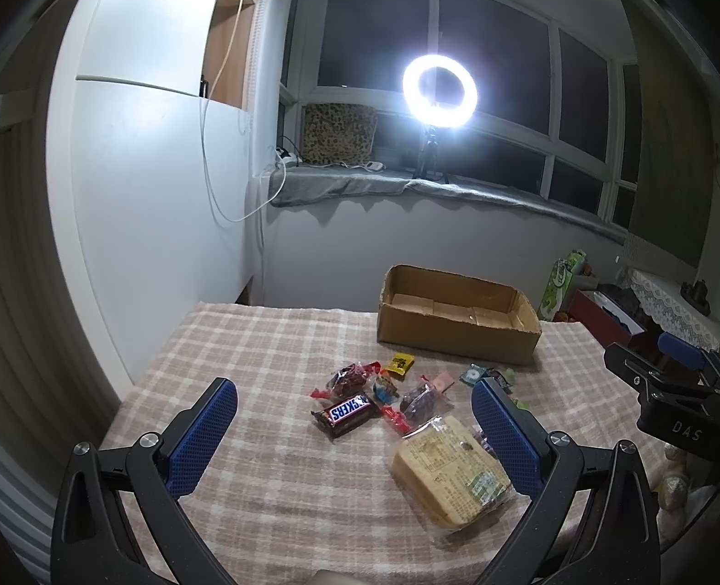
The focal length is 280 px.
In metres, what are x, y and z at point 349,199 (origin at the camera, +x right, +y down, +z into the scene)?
(-0.029, -0.272, 0.795)

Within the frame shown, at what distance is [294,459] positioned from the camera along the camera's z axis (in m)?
0.235

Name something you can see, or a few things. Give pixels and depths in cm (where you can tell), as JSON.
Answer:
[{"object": "empty cardboard box", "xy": [456, 314]}, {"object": "white cabinet", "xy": [145, 200], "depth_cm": 29.8}, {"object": "red sweet bag", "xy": [349, 377], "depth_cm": 31.1}, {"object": "big clear-wrapped cracker pack", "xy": [452, 472]}, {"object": "yellow packet", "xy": [401, 362], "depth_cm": 37.0}, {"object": "checked tablecloth", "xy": [269, 360], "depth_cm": 36.3}]

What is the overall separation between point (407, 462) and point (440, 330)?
0.687ft

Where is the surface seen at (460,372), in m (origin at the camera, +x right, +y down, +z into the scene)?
(0.143, 0.113, 0.373)

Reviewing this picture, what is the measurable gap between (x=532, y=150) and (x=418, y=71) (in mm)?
1169

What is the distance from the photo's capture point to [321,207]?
2.628 feet

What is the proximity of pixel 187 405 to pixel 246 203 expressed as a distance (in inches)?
24.57

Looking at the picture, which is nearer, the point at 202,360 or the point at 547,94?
the point at 202,360

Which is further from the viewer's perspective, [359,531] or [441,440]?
[441,440]

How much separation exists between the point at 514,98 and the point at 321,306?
1.695m

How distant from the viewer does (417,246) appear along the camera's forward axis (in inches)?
34.12

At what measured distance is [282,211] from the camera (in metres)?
0.797

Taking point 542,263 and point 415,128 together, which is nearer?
point 542,263

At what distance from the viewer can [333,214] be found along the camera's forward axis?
813 mm

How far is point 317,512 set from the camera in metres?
0.188

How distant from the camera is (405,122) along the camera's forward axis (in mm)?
1278

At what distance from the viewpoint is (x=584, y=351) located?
0.418m
